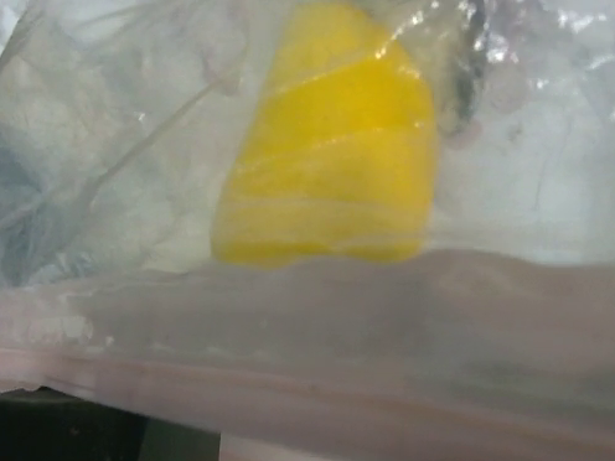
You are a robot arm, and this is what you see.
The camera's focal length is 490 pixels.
Has the surface at [42, 412] got more than 0.02 metres of space between it and the camera?
(A) No
(B) Yes
B

How much distance separates the camera from the surface at [34, 192]?
(A) 0.142 metres
(B) 0.291 metres
(C) 0.070 metres
(D) 0.594 metres
B

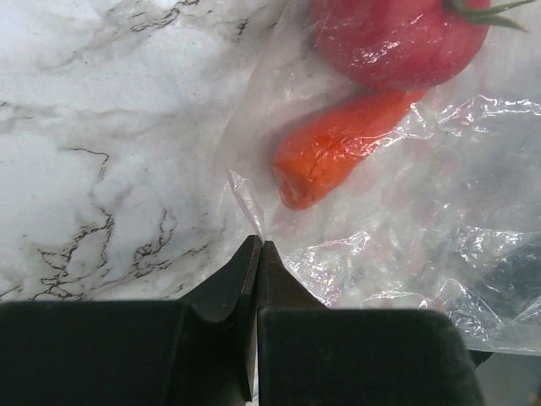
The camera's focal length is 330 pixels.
Has the surface at [7, 235] got more than 0.09 metres of space between it and the camera?
(A) No
(B) Yes
B

How much distance separates the camera from the surface at [266, 181]?
(A) 0.177 metres
(B) 0.093 metres
A

